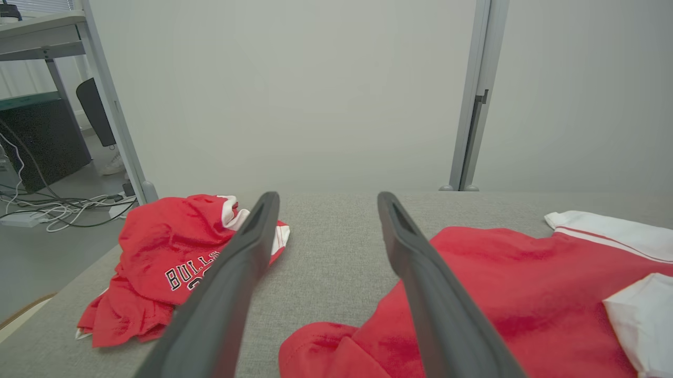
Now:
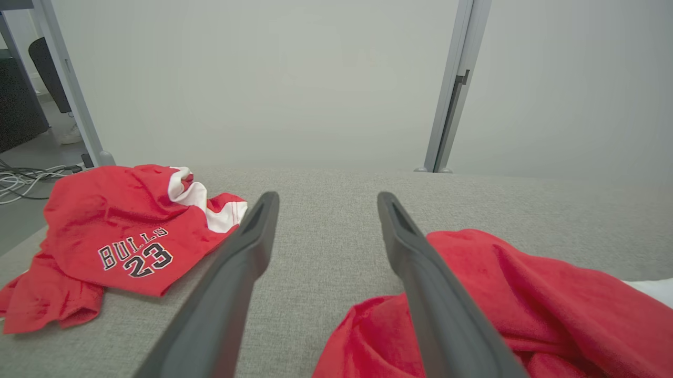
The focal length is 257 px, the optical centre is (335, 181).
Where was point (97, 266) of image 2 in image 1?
[165, 287]
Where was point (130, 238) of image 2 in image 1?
[190, 261]
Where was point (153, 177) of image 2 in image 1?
[207, 206]
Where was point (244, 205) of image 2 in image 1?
[286, 228]
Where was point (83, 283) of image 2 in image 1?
[155, 302]
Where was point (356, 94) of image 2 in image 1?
[378, 119]
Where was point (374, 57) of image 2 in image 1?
[394, 84]
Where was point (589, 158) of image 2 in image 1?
[620, 169]
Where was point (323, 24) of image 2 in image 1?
[345, 58]
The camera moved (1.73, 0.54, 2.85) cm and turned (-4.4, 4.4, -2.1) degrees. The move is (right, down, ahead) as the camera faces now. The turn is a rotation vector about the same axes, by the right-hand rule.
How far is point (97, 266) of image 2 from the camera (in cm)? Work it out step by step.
Same point in image 1: (165, 287)
Lens distortion: too large to triangulate
Depth by eye ≈ 21.9 cm
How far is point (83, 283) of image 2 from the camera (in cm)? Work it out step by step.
Same point in image 1: (155, 302)
Lens distortion: too large to triangulate
Depth by eye ≈ 20.5 cm
